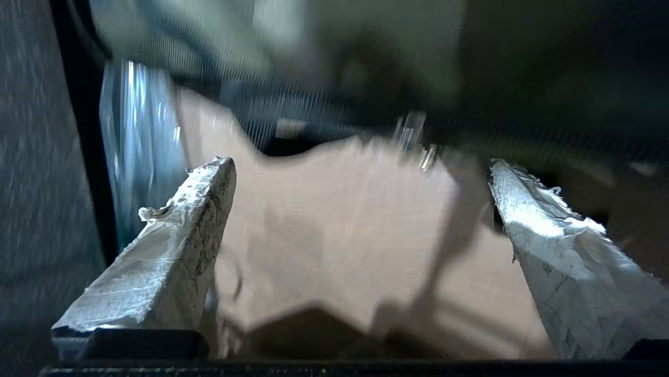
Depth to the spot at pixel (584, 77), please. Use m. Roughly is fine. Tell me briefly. The spot at pixel (584, 77) sits about 0.08 m away.
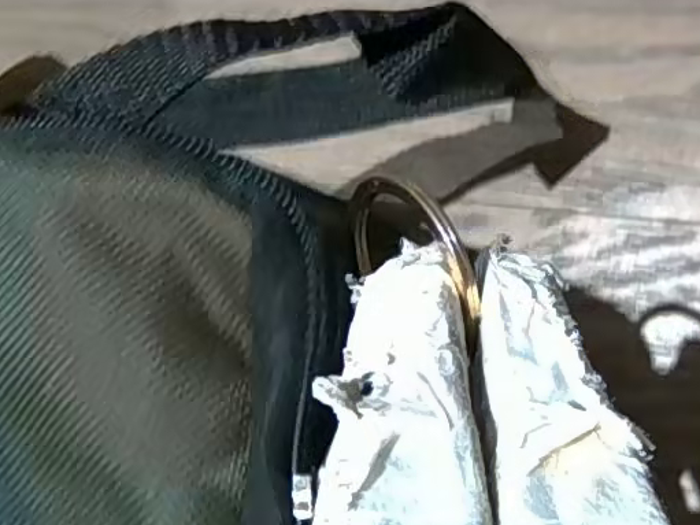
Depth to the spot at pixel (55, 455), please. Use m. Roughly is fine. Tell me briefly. The spot at pixel (55, 455) sits about 0.13 m away.
